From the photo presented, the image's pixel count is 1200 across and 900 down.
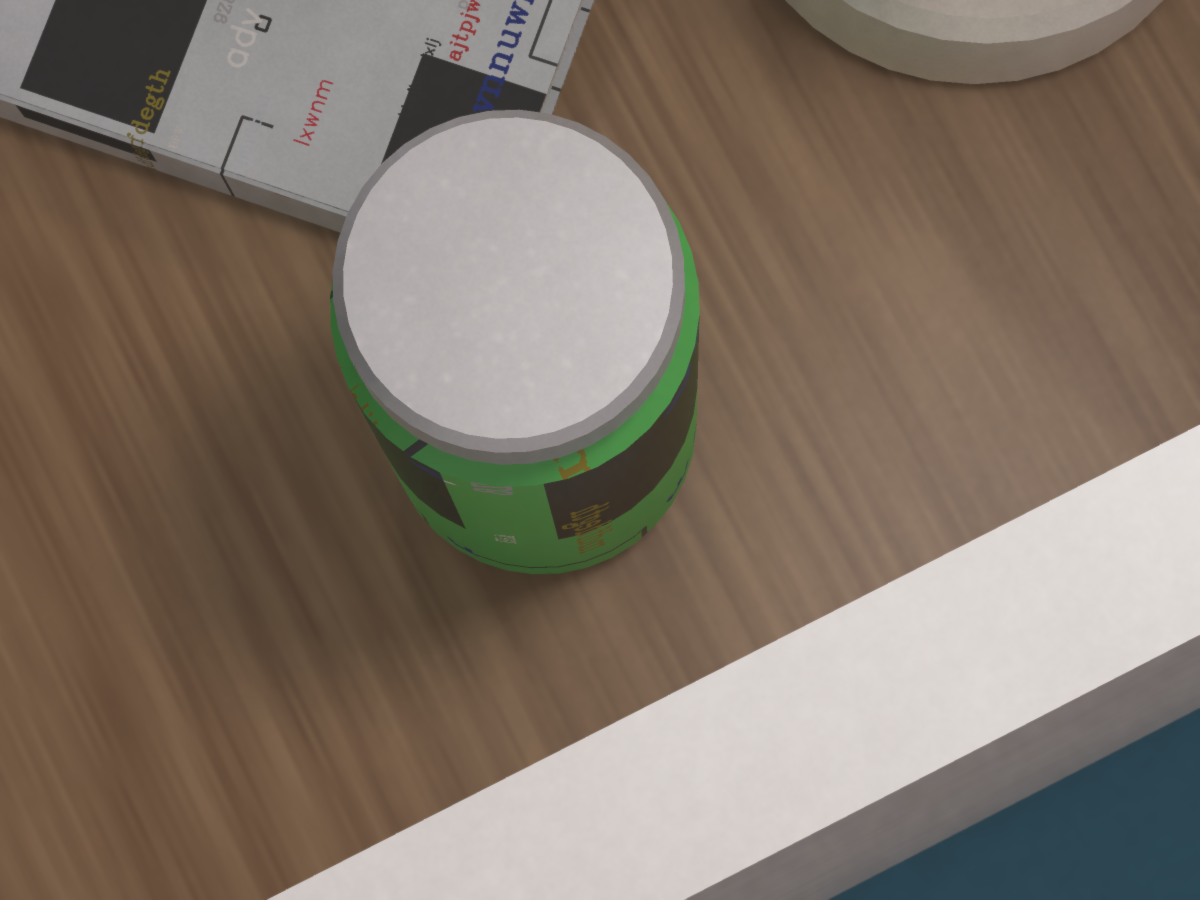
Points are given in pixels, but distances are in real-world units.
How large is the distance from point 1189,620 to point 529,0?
1.087 feet

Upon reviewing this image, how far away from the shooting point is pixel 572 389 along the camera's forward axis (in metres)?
0.481

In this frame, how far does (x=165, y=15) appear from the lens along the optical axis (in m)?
0.615

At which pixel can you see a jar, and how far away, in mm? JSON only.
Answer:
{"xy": [522, 337], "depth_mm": 483}

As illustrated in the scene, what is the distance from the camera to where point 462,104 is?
1.999 ft

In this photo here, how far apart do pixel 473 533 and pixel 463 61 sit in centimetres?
10.9

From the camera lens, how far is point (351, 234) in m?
0.487

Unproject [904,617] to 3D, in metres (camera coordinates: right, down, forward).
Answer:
(0.033, 0.018, 0.312)

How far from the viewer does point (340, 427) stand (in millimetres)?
616

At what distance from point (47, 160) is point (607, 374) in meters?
0.196

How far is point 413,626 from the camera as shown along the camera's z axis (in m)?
0.608

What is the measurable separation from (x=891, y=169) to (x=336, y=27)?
0.400 ft

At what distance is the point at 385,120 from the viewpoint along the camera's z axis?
609 millimetres

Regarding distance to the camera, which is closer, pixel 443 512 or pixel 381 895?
pixel 381 895

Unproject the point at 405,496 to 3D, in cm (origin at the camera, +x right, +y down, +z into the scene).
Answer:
(-4.1, 1.0, 61.3)

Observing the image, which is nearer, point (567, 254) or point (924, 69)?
point (567, 254)

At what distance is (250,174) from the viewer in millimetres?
608

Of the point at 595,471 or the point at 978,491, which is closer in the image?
the point at 595,471
